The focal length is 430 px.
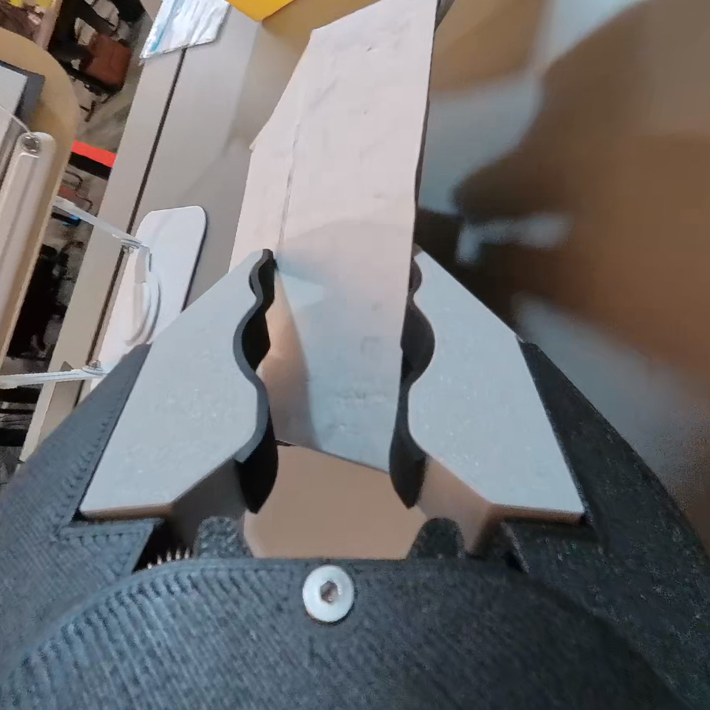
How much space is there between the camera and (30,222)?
0.888 feet

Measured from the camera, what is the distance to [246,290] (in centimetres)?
10.9

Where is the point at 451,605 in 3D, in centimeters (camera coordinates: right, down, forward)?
(1.1, 2.8, 5.4)

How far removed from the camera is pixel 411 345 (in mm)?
113

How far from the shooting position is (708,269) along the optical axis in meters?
0.140

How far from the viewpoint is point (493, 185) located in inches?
7.59

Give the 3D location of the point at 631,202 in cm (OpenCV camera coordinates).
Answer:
(10.1, -5.8, 15.6)

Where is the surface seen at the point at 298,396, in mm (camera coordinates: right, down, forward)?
(-18, 11, 132)

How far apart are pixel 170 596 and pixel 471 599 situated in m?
0.035

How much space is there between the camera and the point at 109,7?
3931 millimetres

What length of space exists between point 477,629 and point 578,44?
0.728 feet

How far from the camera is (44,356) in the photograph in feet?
10.319

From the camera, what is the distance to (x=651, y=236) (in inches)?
5.93

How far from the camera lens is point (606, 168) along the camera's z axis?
0.532 feet
